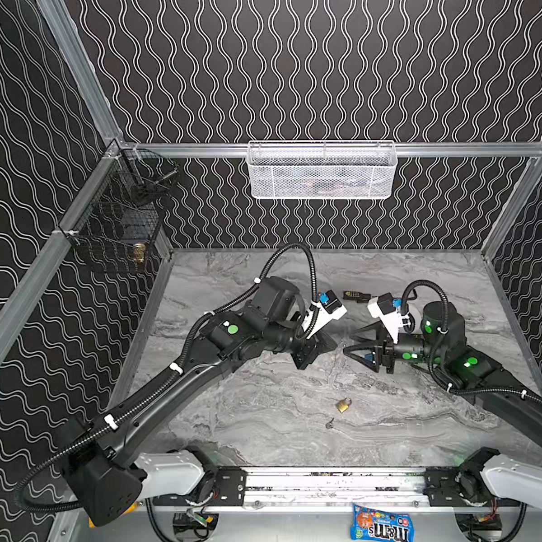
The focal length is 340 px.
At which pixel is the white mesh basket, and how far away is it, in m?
(310, 170), 1.291 m
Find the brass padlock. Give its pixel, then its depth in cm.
(343, 405), 86.4 cm
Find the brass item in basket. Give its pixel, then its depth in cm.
(138, 247), 82.4 cm
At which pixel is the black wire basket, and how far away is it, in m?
(117, 221), 0.951 m
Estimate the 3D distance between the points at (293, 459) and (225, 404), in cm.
22.1
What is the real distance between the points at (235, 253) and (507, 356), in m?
0.929
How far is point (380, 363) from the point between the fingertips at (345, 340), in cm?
9.5
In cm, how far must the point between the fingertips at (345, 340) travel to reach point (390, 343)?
10.9
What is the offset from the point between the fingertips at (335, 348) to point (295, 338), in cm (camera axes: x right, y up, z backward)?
-7.9, 3.5, 9.3
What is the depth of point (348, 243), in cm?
124.0
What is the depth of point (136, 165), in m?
0.989
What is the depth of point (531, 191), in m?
1.027
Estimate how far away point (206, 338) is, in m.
0.497
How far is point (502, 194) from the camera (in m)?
1.075
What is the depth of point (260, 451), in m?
0.810
